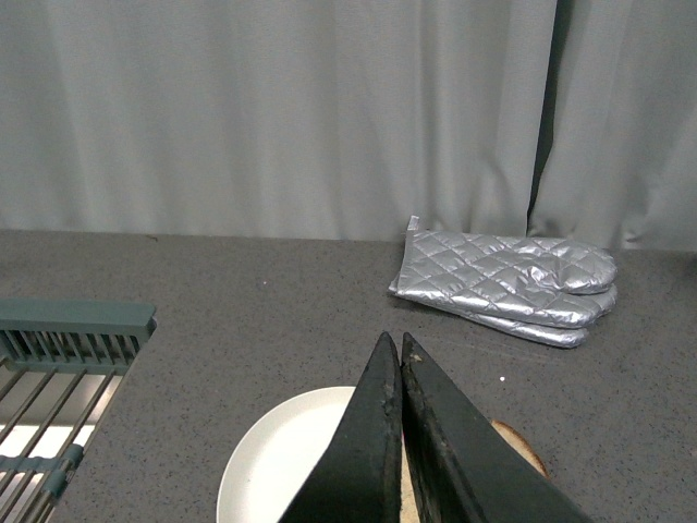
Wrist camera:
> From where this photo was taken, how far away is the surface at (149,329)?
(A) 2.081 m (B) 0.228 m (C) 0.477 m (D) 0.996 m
(C)
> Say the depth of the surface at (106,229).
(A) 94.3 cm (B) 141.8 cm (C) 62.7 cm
(C)
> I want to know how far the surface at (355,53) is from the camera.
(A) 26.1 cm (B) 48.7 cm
(B)
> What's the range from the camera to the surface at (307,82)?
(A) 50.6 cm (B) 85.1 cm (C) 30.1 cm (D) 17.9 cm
(A)
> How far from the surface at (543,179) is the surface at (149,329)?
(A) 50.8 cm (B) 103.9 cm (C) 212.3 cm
(A)
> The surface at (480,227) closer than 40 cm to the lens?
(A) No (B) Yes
(A)
